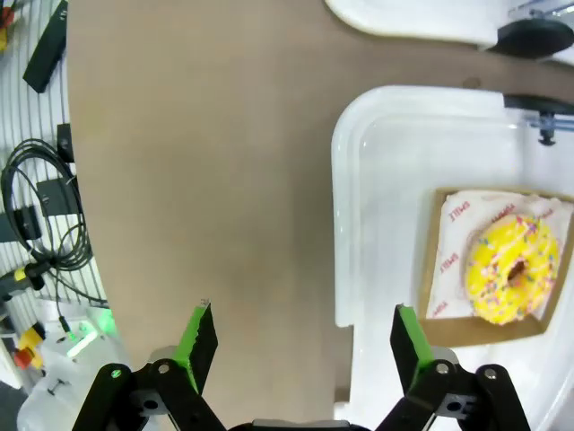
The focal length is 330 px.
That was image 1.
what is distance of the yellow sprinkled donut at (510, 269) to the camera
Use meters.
0.216 m
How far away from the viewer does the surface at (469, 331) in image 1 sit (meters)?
0.250 m
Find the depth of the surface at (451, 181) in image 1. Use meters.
0.231 m
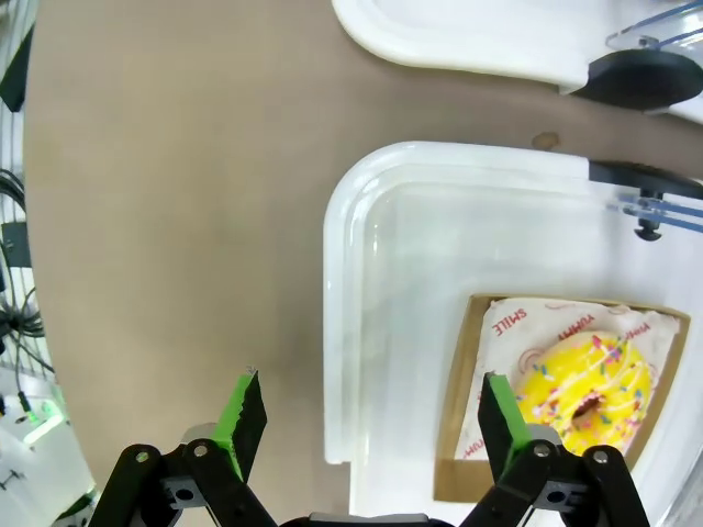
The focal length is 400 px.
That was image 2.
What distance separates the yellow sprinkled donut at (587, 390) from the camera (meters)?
0.183 m
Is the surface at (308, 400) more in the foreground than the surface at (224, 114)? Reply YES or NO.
NO
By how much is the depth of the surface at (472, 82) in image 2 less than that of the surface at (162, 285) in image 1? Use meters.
0.104 m
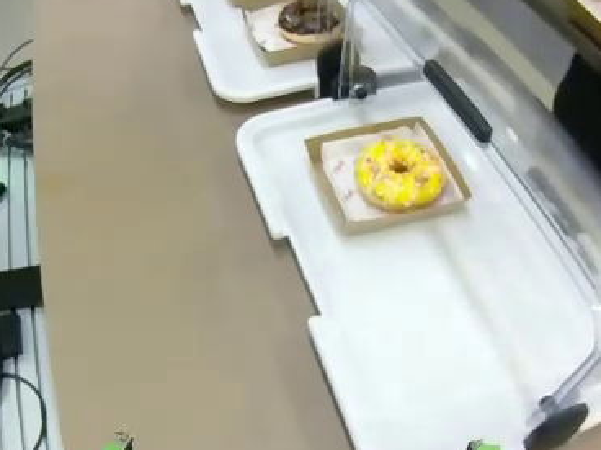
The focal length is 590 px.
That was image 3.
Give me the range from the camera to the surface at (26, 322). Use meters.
0.717 m
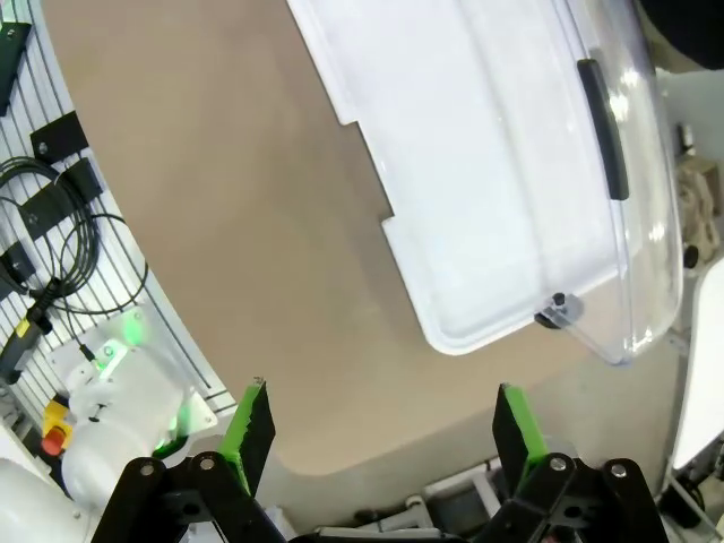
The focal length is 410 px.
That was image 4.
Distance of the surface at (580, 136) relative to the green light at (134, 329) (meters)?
0.667 m
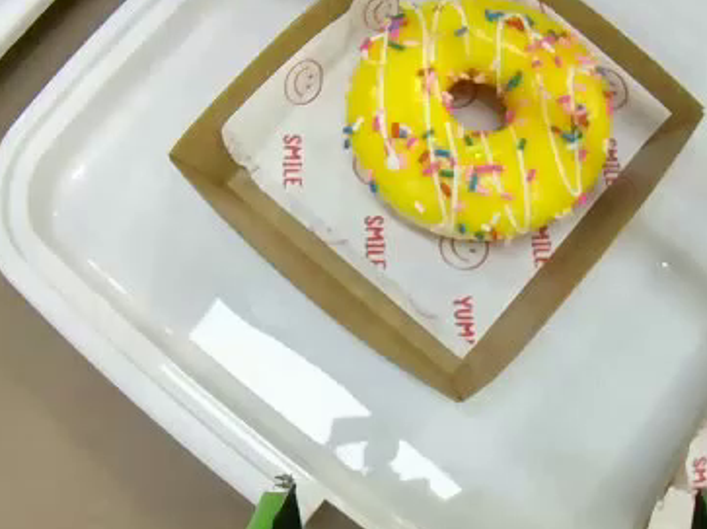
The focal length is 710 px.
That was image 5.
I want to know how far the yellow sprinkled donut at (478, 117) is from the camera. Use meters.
0.253 m
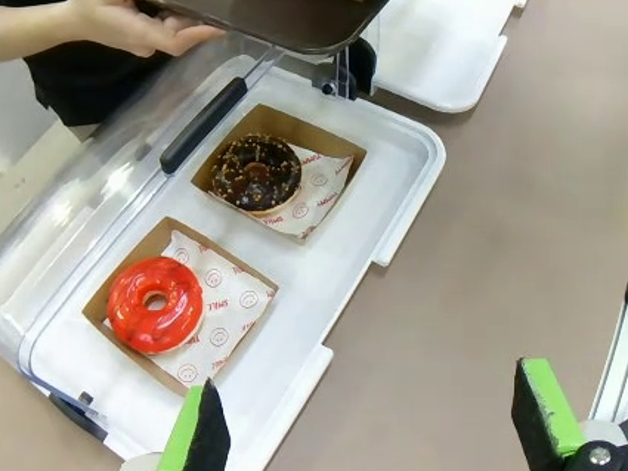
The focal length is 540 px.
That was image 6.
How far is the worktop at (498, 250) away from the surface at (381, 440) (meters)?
0.270 m
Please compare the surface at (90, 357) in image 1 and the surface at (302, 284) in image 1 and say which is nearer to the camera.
the surface at (302, 284) in image 1
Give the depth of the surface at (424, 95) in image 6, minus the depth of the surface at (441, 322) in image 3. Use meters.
0.138 m
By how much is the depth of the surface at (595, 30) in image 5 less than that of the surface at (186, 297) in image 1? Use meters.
0.046 m
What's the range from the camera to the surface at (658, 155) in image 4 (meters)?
0.236 m
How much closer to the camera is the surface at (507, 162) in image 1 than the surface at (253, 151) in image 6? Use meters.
0.369 m
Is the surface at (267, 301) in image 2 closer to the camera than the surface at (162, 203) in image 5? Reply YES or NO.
YES
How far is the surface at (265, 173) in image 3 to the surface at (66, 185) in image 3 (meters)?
0.241 m
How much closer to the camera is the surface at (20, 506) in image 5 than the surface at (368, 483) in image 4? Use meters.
1.568 m
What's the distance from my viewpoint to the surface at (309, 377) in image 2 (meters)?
0.236 m
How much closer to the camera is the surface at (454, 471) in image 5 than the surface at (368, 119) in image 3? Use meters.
0.460 m
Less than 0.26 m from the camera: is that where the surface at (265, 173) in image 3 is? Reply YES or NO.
NO
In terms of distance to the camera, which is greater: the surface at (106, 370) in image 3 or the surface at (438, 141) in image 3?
the surface at (438, 141) in image 3
